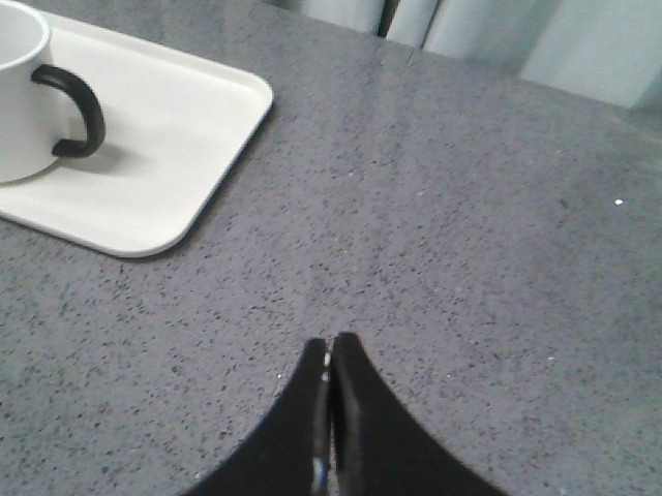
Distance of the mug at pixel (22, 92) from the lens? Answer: 31.1 centimetres
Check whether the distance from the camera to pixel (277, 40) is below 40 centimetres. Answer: no
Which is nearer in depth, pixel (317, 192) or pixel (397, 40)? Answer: pixel (317, 192)
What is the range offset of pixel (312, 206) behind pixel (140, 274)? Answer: 6.3 centimetres
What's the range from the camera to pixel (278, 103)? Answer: 46.1 centimetres
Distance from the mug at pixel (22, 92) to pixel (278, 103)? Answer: 20.8 centimetres
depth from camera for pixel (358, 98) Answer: 48.7 centimetres
